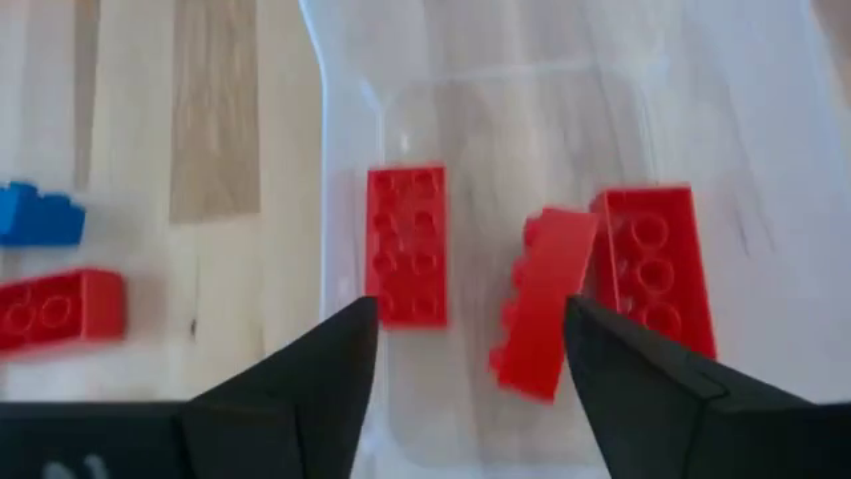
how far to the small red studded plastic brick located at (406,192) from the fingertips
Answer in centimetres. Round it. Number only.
7

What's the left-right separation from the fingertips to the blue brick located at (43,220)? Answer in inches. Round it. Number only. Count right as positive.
-7

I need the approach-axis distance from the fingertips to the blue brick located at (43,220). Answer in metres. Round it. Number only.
0.08

